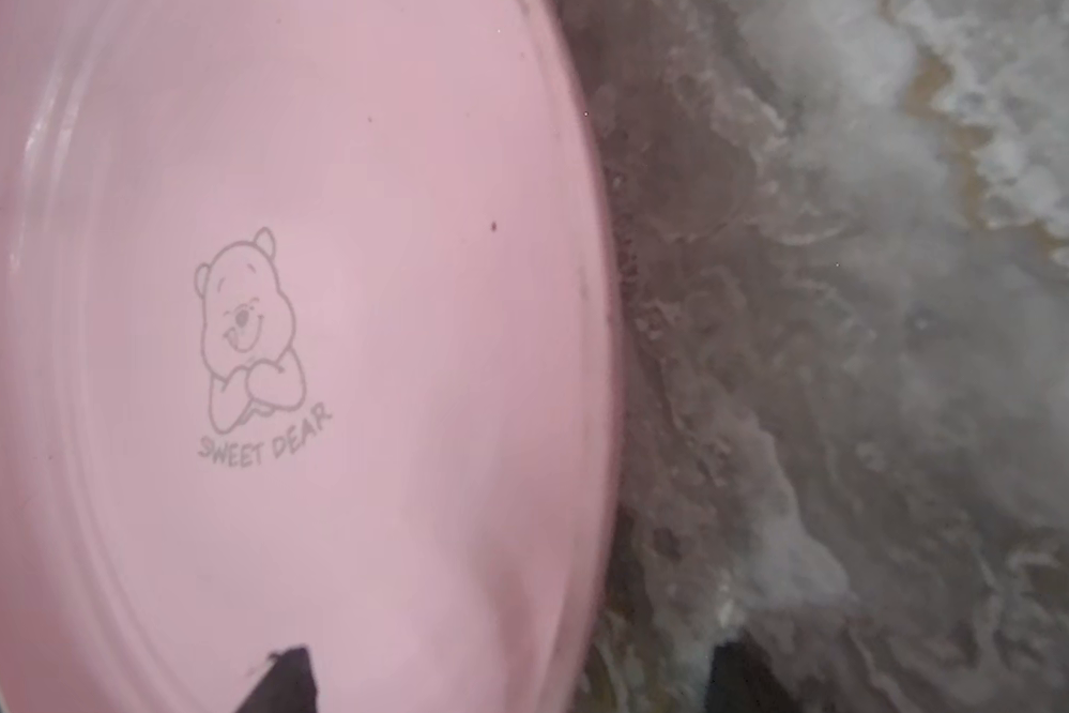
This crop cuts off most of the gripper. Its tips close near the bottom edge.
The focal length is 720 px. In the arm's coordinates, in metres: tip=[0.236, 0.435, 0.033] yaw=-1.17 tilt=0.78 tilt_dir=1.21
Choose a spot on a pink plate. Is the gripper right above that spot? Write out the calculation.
Pink plate: at (279, 316)
Where the gripper would land: (560, 654)
Error right in the image ≈ -0.066 m
Error up in the image ≈ 0.046 m
Image right, in the arm's axes = (cos(yaw), sin(yaw)) = (cos(-1.17), sin(-1.17)) = (0.390, -0.921)
Image up, in the arm's axes = (-sin(yaw), cos(yaw)) = (0.921, 0.390)
Move = error right × image right + error up × image up = -0.066 × (0.390, -0.921) + 0.046 × (0.921, 0.390) = (0.017, 0.079) m
Target = tip + move = (0.236, 0.435) + (0.017, 0.079) = (0.253, 0.514) m
Length of the move = √(0.017² + 0.079²) = 0.081 m
Lined up (within 0.02 m)? 0.081 ≥ 0.02, so no
